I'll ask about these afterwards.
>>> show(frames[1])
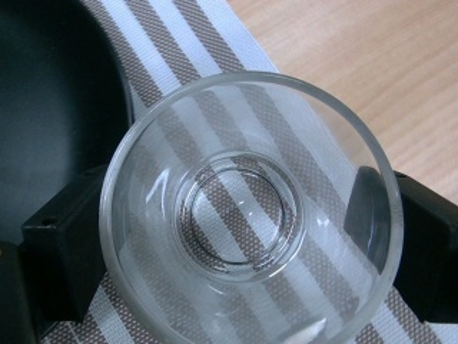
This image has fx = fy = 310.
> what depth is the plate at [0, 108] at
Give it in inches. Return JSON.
{"value_in": 6.1}
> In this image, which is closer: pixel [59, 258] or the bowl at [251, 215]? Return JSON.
{"value": "pixel [59, 258]"}
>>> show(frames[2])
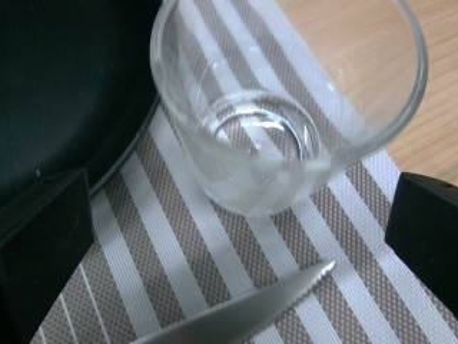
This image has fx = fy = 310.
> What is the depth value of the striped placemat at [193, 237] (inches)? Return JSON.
{"value_in": 5.9}
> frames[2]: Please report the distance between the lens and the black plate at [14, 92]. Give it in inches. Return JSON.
{"value_in": 6.4}
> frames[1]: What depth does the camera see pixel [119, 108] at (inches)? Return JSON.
{"value_in": 5.6}
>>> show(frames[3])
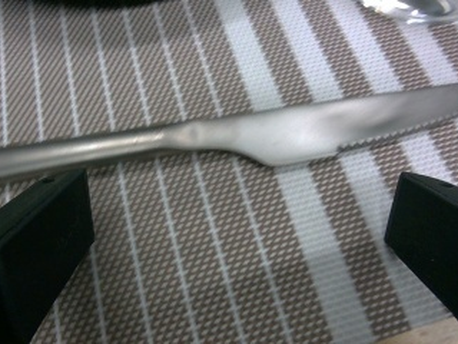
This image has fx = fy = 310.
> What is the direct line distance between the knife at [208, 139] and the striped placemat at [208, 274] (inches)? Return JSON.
{"value_in": 1.7}
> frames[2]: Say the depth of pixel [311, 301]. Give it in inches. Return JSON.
{"value_in": 5.6}
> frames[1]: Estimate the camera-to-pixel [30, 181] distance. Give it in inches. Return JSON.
{"value_in": 6.0}
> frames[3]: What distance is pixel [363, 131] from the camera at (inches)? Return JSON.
{"value_in": 4.3}
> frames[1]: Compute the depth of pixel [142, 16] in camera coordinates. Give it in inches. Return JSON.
{"value_in": 6.9}
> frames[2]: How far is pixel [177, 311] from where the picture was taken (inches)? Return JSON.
{"value_in": 5.4}
